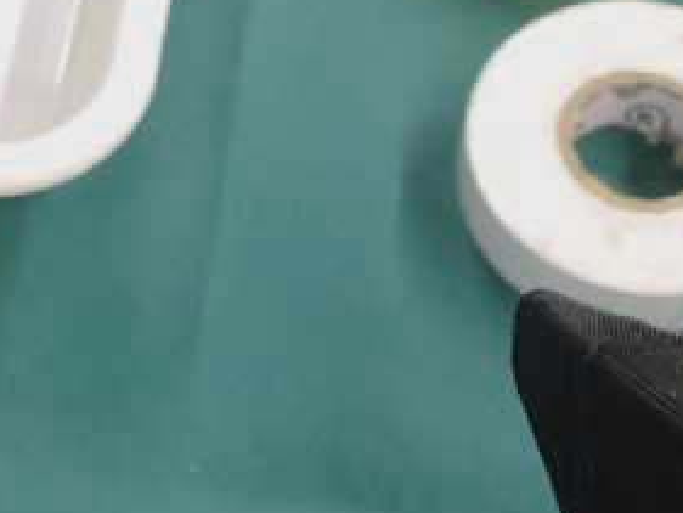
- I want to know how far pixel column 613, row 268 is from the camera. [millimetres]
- 332 millimeters.
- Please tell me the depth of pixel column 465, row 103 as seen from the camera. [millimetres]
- 374 millimeters.
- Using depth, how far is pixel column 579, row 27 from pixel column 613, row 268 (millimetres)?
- 63 millimeters.
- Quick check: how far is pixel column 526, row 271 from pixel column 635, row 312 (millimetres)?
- 25 millimeters.
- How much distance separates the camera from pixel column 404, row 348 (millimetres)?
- 340 millimeters.
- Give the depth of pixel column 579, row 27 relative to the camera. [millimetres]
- 362 millimeters.
